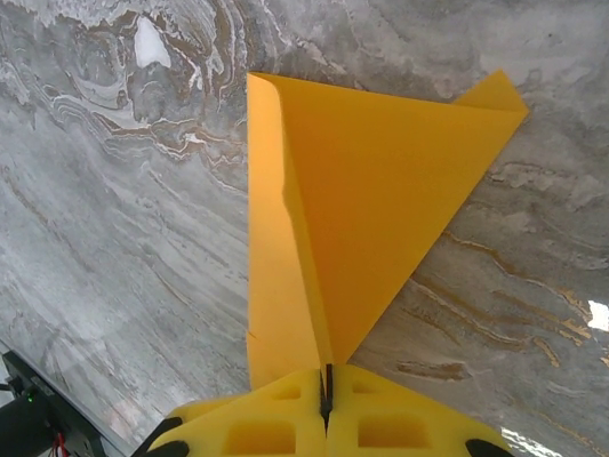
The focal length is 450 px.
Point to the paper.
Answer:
(354,199)

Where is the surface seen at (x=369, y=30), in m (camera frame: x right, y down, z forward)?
(0.016, -0.049, 0.108)

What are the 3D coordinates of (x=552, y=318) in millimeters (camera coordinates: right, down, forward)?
(59, 21, 104)

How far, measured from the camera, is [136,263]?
0.775 feet

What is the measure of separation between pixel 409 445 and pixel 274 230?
0.313 feet

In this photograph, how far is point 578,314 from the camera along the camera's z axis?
0.100 metres

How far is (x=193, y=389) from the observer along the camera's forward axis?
247mm

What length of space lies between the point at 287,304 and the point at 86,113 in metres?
0.136

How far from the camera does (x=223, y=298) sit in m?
0.194

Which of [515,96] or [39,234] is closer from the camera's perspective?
[515,96]

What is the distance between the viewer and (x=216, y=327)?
0.207 meters

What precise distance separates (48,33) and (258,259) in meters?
0.151

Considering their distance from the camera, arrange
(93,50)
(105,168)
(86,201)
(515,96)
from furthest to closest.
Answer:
(86,201) → (105,168) → (93,50) → (515,96)

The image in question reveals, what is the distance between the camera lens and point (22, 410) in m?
0.448

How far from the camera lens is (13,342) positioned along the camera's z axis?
50.4cm

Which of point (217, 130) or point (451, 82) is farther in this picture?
point (217, 130)

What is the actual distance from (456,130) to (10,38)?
245mm

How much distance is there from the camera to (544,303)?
4.09 inches
